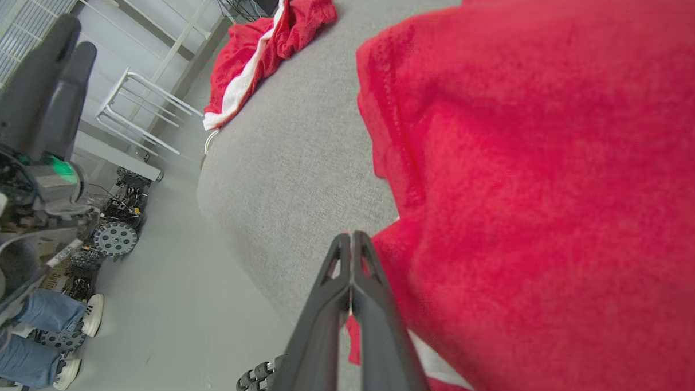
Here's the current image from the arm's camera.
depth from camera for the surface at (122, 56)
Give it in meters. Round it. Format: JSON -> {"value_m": 2.2}
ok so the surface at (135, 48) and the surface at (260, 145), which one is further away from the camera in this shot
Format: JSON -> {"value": "surface at (135, 48)"}
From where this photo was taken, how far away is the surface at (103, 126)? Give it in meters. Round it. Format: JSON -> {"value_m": 2.0}
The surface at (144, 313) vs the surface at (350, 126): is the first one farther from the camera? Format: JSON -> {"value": true}
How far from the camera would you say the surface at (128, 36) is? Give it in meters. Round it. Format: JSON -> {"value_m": 2.2}
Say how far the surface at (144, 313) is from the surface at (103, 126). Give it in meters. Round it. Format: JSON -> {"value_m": 1.4}
